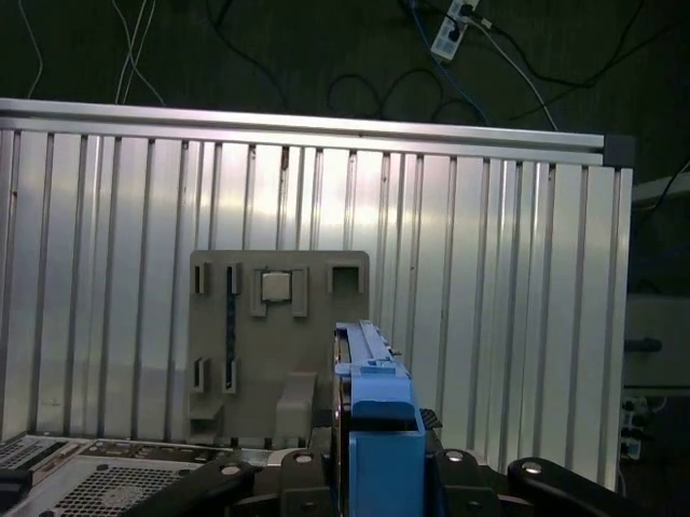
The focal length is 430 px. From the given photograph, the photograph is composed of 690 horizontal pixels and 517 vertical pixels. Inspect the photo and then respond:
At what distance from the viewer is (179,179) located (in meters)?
0.504

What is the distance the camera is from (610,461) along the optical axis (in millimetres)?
503

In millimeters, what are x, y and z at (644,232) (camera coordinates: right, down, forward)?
(945, -103, 1328)

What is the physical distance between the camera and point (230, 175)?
0.504 m

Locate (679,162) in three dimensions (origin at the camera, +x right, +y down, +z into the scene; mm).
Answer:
(1073, -329, 1347)

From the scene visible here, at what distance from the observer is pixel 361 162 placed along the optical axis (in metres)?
0.505

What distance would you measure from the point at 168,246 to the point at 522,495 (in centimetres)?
47.2

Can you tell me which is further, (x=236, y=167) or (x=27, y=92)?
(x=27, y=92)

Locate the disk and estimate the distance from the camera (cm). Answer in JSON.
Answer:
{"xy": [373, 397], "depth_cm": 12.8}

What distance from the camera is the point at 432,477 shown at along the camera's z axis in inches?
4.69

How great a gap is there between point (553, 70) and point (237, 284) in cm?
133.3

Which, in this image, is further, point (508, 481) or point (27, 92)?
point (27, 92)

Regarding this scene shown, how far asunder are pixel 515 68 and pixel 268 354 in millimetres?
1282

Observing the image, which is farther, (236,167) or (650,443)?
(650,443)

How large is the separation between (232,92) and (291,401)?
121.7 cm

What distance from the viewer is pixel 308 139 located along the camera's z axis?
1.654 ft

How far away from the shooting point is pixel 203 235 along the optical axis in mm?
502

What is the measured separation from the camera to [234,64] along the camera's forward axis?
52.76 inches
